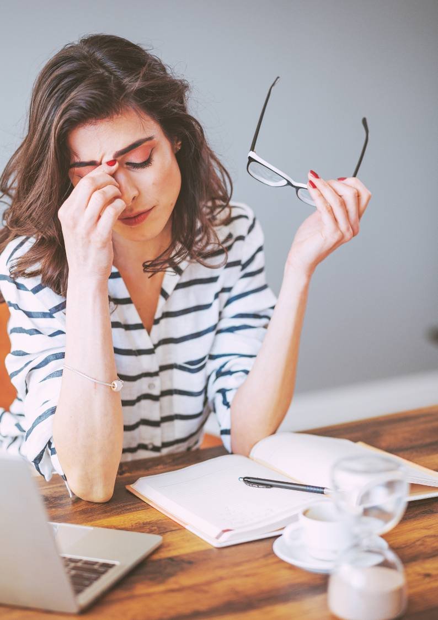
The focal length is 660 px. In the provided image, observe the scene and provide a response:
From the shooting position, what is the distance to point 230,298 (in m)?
1.52

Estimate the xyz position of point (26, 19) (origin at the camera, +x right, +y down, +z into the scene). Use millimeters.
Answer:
(-682, -1029, 2346)

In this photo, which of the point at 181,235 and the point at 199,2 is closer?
the point at 181,235

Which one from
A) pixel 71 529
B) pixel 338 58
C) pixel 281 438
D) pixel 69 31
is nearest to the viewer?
pixel 71 529

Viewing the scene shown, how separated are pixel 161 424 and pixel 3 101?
144cm

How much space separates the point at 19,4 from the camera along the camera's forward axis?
2.32 m

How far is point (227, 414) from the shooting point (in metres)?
1.38

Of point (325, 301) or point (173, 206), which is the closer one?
point (173, 206)

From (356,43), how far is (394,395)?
66.6 inches

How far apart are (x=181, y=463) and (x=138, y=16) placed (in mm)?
1946

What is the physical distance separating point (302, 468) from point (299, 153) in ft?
6.78

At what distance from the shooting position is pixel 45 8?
2365 mm

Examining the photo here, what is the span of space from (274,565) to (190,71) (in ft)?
7.38

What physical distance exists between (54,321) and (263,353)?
41 cm

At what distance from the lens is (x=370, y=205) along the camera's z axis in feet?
10.1

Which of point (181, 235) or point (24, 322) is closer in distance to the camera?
point (24, 322)

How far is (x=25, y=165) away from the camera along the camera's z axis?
126cm

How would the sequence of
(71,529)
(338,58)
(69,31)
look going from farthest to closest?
1. (338,58)
2. (69,31)
3. (71,529)

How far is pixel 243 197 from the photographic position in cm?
282

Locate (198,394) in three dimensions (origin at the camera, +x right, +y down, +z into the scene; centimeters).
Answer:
(-5, 19, 149)

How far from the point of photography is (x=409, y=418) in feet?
4.66

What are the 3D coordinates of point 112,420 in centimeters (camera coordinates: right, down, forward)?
(-18, 19, 111)

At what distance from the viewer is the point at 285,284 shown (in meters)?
1.32
